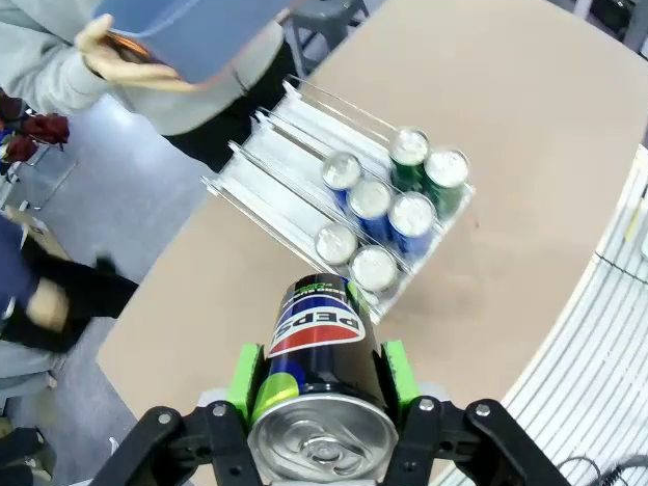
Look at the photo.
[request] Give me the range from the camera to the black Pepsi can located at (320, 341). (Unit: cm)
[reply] 12.5 centimetres or so.
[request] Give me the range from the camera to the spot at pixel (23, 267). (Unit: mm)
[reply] Its depth is about 796 millimetres.
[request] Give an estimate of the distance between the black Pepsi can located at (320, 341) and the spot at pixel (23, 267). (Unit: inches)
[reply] Close to 42.1 inches.
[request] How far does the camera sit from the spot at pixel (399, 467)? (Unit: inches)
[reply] It's 3.1 inches away.
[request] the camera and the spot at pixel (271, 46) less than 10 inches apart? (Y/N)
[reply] N
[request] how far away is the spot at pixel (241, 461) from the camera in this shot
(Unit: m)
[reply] About 0.080 metres.
